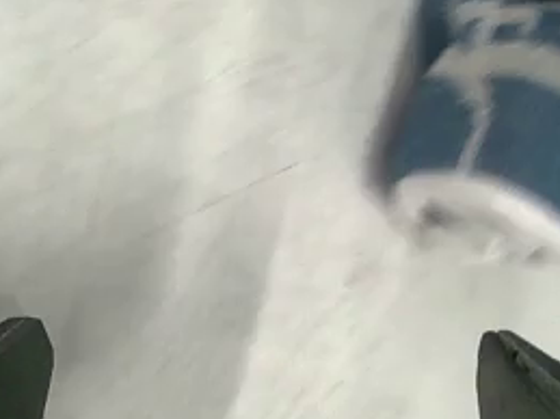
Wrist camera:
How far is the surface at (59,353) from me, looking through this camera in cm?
16.3 centimeters.
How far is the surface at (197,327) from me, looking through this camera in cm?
18.9 centimeters.
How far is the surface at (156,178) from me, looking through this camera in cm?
17.6 centimeters.
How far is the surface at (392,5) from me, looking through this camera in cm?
22.6 centimeters.
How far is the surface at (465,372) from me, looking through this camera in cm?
27.6 centimeters.
